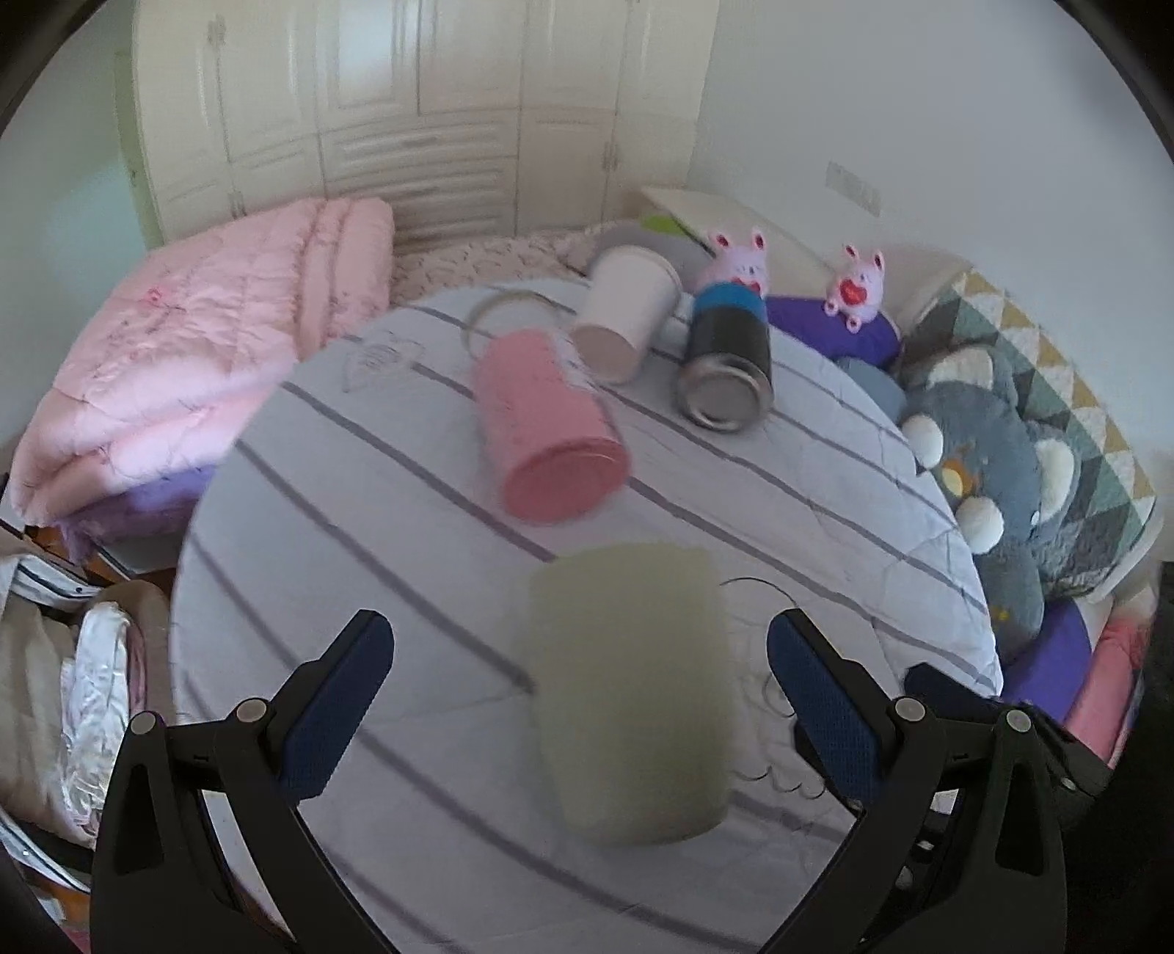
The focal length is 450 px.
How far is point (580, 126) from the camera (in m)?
1.416
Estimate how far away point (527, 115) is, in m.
1.323
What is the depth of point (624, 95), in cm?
133.3
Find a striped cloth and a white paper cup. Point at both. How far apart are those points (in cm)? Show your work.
Striped cloth: at (356, 494), depth ≈ 23.5 cm
White paper cup: at (633, 296), depth ≈ 29.3 cm
Difference in the image plane ≈ 21.3 cm
Depth difference = 29.3 - 23.5 = 5.8 cm
Straight-line distance = √(difference in the image plane² + depth difference²) = √(21.3² + 5.8²) = 22.1 cm
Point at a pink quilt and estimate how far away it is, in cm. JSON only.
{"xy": [303, 260], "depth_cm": 80.1}
